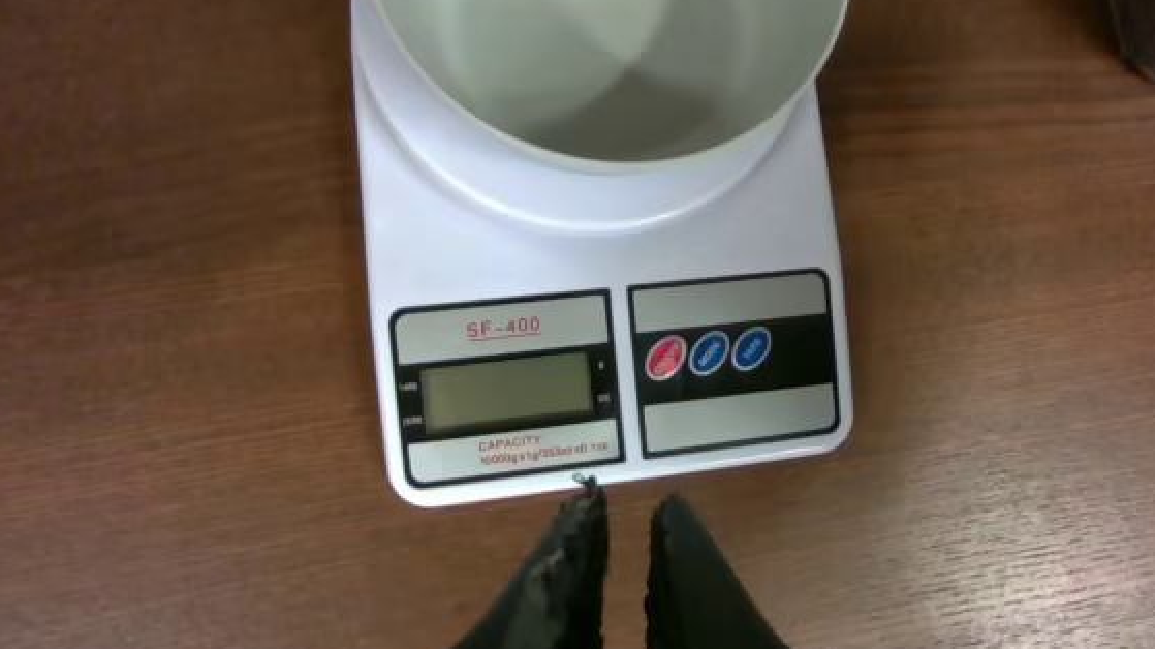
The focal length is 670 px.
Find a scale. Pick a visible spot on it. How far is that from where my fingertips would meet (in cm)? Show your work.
Where the fingertips would meet: at (634, 530), depth: about 9.5 cm
Scale: at (610, 321), depth: about 21.5 cm
Forward = object depth - fingertip depth = 21.5 - 9.5 = 12.0 cm
Right of the fingertips: about -0.9 cm
Down from the fingertips: about -2.5 cm
Distance = sqrt(forward^2 + right^2 + down^2) = sqrt(12.0^2 + (-0.9)^2 + (-2.5)^2) = 12.3 cm
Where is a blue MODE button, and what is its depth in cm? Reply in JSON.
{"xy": [753, 344], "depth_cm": 22.2}
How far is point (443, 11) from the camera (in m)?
0.192
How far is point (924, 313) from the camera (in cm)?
25.2
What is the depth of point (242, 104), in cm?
22.8
